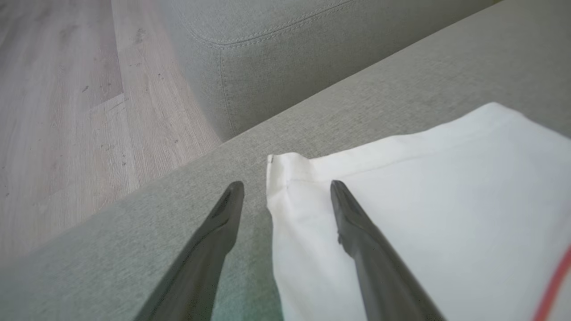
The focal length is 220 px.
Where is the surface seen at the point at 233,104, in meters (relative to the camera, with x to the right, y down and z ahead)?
(-0.074, -0.092, 0.307)

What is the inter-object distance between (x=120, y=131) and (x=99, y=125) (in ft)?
0.33

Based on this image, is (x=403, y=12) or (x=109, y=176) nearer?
(x=403, y=12)

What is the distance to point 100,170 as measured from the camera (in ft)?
2.00

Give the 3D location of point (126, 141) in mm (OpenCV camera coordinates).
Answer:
(-483, -87, 653)

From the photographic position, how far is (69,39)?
3.423 feet

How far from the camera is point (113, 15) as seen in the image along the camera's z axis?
110.0 centimetres

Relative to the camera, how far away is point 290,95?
30.7cm

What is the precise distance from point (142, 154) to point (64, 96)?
53.9cm

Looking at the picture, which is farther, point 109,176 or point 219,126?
point 109,176

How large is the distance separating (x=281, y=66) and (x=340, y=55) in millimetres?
88

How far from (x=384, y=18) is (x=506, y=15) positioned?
0.15 meters

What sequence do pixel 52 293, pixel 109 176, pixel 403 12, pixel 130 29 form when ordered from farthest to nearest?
pixel 130 29
pixel 109 176
pixel 403 12
pixel 52 293

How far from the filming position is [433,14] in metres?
0.32

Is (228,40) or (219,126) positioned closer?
(228,40)

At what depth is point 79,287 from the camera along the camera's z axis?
0.11 meters

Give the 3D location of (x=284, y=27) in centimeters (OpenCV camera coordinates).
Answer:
(-0.1, -17.6, 26.6)

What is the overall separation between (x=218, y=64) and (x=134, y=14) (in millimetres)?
1243

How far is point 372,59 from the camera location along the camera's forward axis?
32.4 cm

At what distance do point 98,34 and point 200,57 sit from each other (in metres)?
1.20

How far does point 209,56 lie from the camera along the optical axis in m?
0.28

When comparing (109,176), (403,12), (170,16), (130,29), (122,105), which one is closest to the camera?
(403,12)

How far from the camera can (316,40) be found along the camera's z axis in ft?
0.92
